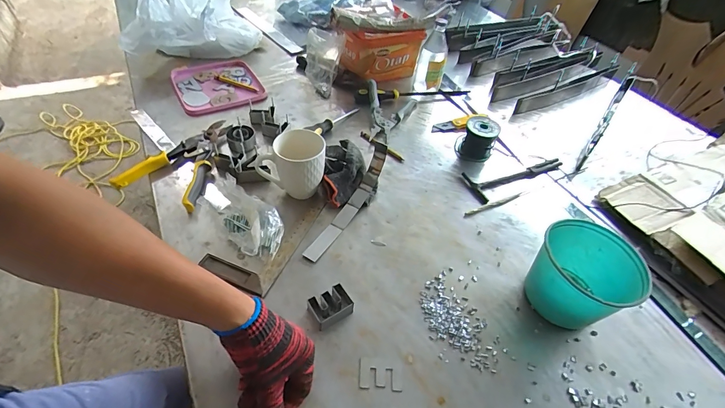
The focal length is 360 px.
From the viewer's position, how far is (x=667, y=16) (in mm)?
1580

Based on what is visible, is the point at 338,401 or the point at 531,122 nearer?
the point at 338,401

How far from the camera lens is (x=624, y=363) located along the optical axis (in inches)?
19.35

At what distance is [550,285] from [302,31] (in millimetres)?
983

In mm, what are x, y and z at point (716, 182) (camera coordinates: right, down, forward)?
(685, -41, 694)

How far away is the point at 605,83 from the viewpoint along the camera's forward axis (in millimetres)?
1042

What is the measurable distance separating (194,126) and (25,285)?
1.10m

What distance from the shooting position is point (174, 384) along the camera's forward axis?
471mm

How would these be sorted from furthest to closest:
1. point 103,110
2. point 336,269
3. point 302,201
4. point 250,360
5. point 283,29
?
1. point 103,110
2. point 283,29
3. point 302,201
4. point 336,269
5. point 250,360

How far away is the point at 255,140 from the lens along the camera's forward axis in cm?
75.6

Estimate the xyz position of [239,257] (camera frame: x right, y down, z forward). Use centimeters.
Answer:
(-19.2, 8.4, 56.0)

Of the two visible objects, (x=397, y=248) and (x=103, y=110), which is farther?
(x=103, y=110)

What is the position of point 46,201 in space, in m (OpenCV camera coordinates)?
(-0.252, -0.002, 0.286)

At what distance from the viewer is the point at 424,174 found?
727 mm

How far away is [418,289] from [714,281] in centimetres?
47.3

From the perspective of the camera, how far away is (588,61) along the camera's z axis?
3.438ft

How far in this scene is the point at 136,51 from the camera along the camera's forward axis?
815 mm

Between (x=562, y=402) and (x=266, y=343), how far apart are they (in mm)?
375

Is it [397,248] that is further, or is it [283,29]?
[283,29]

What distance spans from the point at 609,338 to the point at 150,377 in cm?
63.5

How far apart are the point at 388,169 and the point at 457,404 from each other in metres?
0.43

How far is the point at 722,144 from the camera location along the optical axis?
32.41 inches

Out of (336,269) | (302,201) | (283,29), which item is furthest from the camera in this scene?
(283,29)
